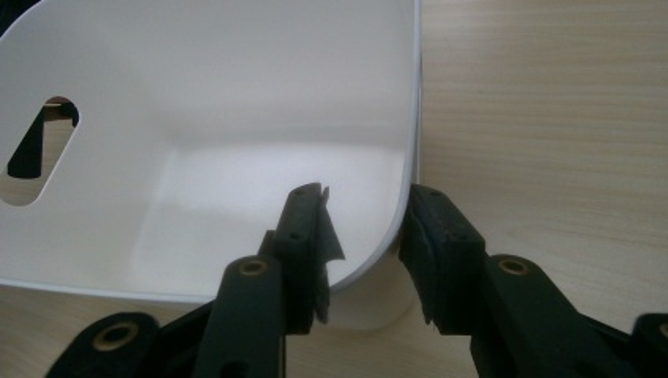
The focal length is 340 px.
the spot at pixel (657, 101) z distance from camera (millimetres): 235
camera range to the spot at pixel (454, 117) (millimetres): 275
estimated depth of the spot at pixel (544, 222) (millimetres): 221
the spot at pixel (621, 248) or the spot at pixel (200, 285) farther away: spot at pixel (200, 285)
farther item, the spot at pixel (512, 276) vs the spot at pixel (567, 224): spot at pixel (567, 224)
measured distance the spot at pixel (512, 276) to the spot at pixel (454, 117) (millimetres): 230
